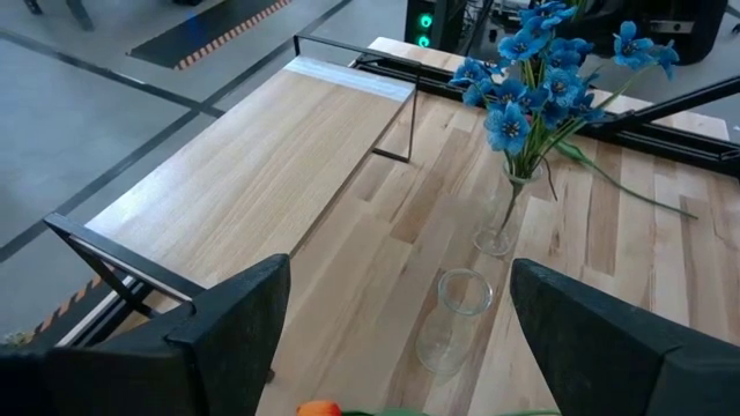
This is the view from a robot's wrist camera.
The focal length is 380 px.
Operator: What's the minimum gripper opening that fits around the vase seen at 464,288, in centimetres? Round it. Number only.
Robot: 6
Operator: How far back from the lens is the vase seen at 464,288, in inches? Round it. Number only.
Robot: 14
